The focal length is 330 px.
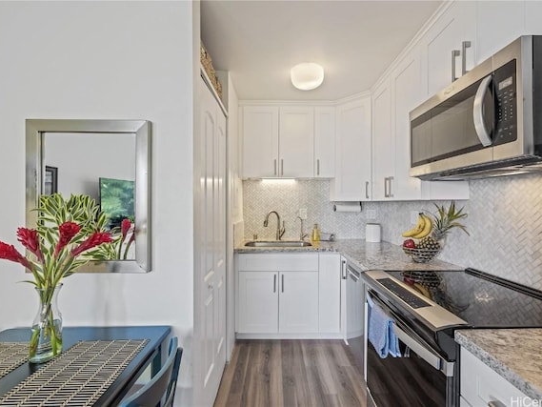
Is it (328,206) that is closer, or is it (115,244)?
(115,244)

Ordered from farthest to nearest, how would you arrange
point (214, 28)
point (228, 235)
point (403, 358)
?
point (228, 235)
point (214, 28)
point (403, 358)

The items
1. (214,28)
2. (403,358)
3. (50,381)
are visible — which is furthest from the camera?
(214,28)

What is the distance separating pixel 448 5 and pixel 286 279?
7.85 ft

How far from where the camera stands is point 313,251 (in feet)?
10.2

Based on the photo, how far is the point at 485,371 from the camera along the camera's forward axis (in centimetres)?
90

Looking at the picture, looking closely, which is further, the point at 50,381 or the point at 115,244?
the point at 115,244

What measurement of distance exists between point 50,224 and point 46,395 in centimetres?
85

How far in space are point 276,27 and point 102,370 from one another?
1.99 metres

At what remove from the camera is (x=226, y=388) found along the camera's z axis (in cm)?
235

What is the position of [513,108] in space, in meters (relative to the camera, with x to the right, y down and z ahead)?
(0.80, -0.32, 1.06)

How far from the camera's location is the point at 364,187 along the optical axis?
10.6 ft

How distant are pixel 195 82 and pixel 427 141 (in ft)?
4.01

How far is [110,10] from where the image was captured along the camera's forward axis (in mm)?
1601

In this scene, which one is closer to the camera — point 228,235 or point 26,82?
point 26,82

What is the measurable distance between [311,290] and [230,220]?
1042 millimetres

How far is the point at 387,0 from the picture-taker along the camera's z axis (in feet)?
5.80

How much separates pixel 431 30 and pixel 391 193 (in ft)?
3.86

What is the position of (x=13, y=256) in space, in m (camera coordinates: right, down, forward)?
(-0.86, 0.18, 1.13)

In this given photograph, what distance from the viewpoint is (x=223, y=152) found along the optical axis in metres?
2.58

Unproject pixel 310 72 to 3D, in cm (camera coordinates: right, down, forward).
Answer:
(29, -96, 242)

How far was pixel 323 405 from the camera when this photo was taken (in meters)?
2.12

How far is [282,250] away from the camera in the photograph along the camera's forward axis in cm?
309
